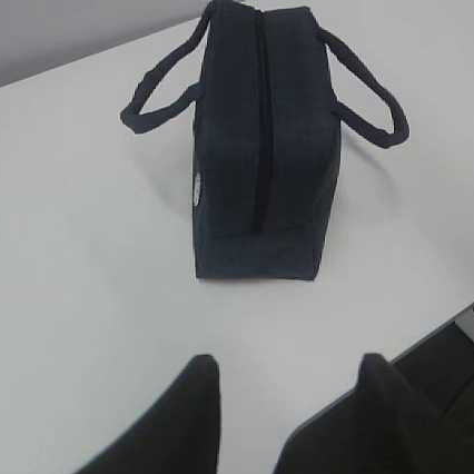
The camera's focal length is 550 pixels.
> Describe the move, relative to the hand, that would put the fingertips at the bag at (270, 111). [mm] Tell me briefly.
Looks like 10 mm left, 25 mm up and 322 mm forward.
